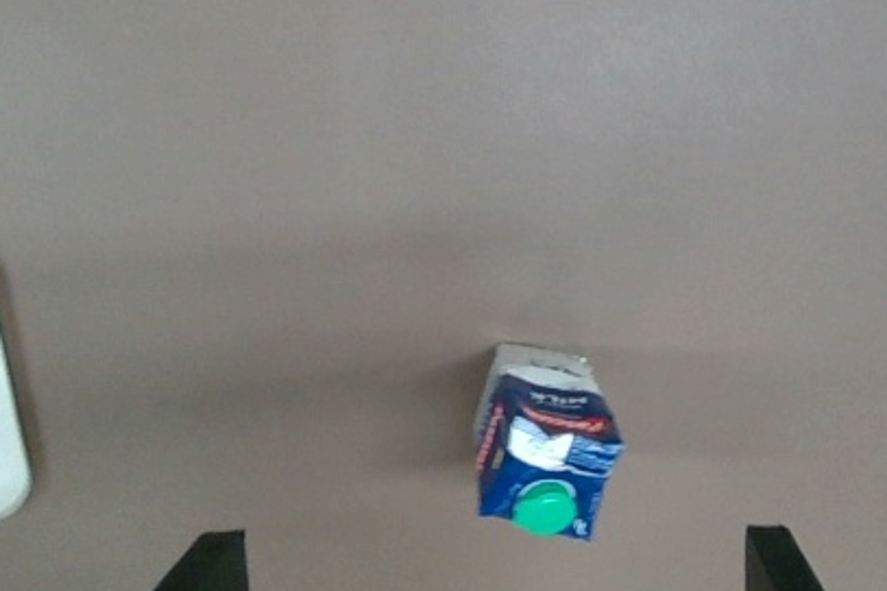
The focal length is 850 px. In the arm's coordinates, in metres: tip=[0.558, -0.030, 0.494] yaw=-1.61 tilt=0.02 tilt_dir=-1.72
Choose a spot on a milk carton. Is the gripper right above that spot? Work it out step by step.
Milk carton: at (550, 443)
Where the gripper would land: (517, 236)
Offset right in the image: about 0.018 m
Offset up in the image: about -0.085 m
Image right, in the arm's axes = (cos(yaw), sin(yaw)) = (cos(-1.61), sin(-1.61)) = (-0.039, -0.999)
Image up, in the arm's axes = (-sin(yaw), cos(yaw)) = (0.999, -0.039)
Move = offset right * image right + offset up * image up = 0.018 * (-0.039, -0.999) + (-0.085) * (0.999, -0.039) = (-0.086, -0.015) m
Target = tip + move = (0.558, -0.030) + (-0.086, -0.015) = (0.472, -0.045) m
Distance to move = sqrt((-0.086)^2 + (-0.015)^2) = 0.087 m
Lined up (within 0.02 m)? 0.087 >= 0.02, so no
